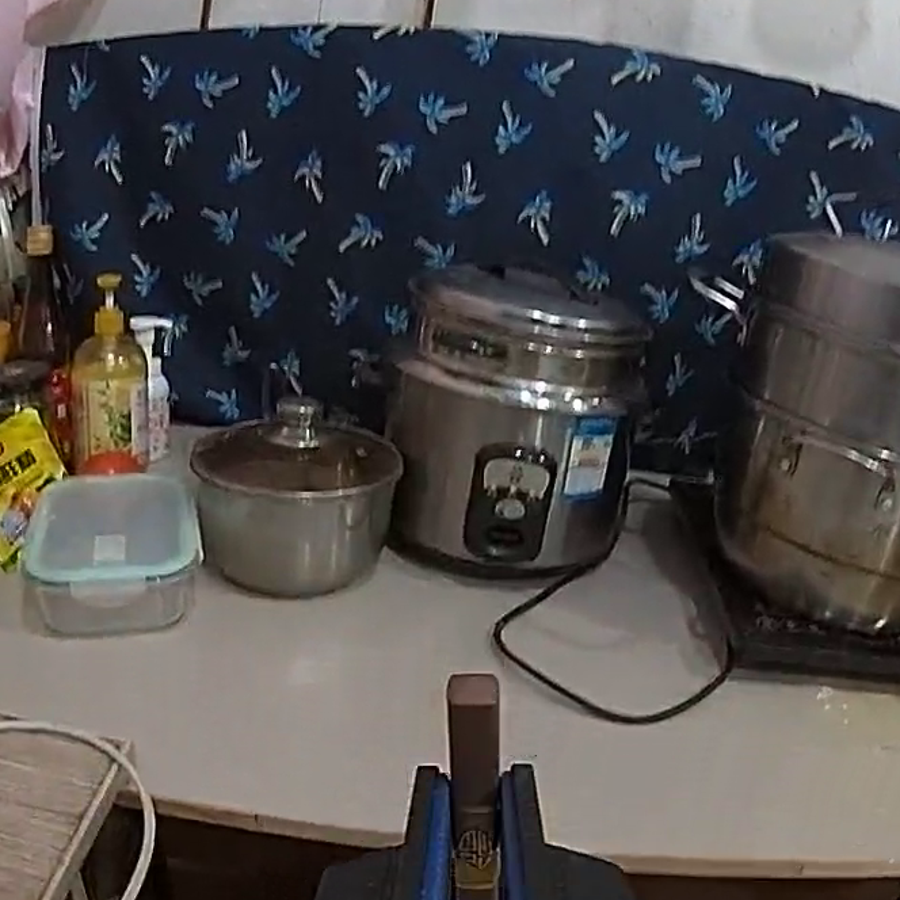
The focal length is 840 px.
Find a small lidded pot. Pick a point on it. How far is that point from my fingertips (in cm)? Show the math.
Where the fingertips would meet: pixel (473, 788), depth: about 13.1 cm
Small lidded pot: pixel (296, 494), depth: about 66.1 cm
Ahead = object depth - fingertip depth = 66.1 - 13.1 = 53.0 cm
Right of the fingertips: about -14.4 cm
Down from the fingertips: about -9.7 cm
Total distance = sqrt(ahead^2 + right^2 + down^2) = sqrt(53.0^2 + (-14.4)^2 + (-9.7)^2) = 55.8 cm
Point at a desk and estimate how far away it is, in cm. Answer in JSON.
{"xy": [335, 710], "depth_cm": 59.0}
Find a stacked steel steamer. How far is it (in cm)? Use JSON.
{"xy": [878, 424], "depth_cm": 59.4}
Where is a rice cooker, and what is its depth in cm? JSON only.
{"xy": [519, 424], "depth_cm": 69.4}
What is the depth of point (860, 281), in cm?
56.6
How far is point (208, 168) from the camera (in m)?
0.863
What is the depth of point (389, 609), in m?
0.719
